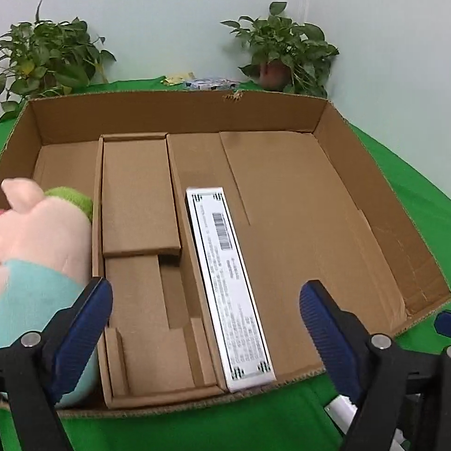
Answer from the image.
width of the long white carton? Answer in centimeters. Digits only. 3.6
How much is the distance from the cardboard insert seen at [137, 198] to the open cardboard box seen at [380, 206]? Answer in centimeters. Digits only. 29.7
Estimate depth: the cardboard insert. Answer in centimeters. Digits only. 27.3
